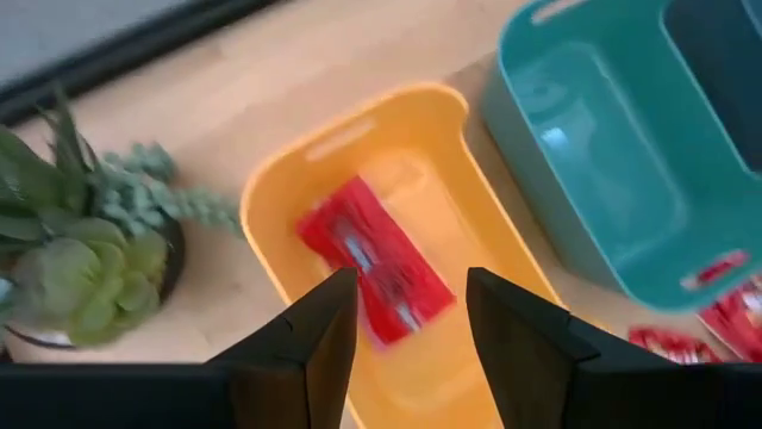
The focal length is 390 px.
### Suppose the right side of the image were blacked out. Would the plant be hidden?
no

### To correct an aim that landed on the plant when the red packet at <375, 259> was the target, which way in the image should it move, left or right?
right

